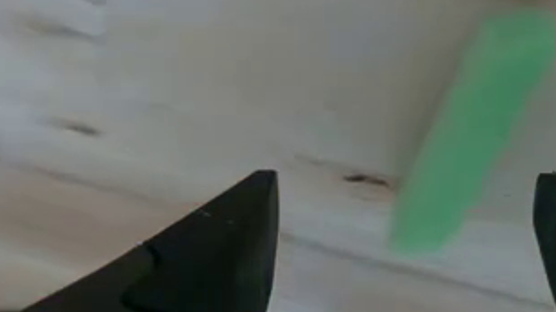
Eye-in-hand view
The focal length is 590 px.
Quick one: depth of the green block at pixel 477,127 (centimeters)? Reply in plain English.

From where the picture was taken, the green block at pixel 477,127 is about 13.7 centimeters away.

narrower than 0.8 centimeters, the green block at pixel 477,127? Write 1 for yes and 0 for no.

0

